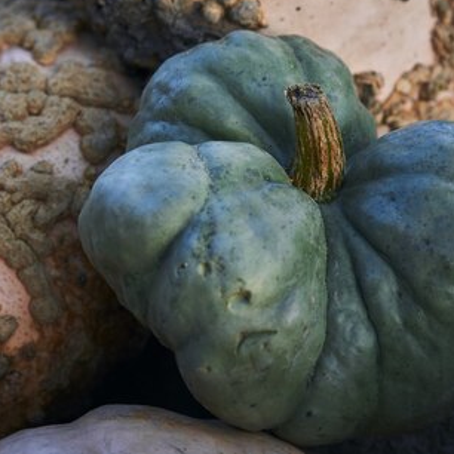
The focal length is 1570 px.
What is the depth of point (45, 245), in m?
0.769
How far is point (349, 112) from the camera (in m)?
0.754
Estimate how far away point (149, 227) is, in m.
0.669
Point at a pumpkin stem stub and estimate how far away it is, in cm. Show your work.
Pixel: (316, 143)
Opposite edges: (306, 85), (325, 202)
Size in the image = √((325 - 306)² + (202 - 85)²) = 119 px
Real size ≈ 5.3 cm
Distance = focal length · real size / size in the image = 1570 · 5.3 / 119 = 69.9 cm
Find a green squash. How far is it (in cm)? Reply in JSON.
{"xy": [306, 260], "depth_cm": 67.9}
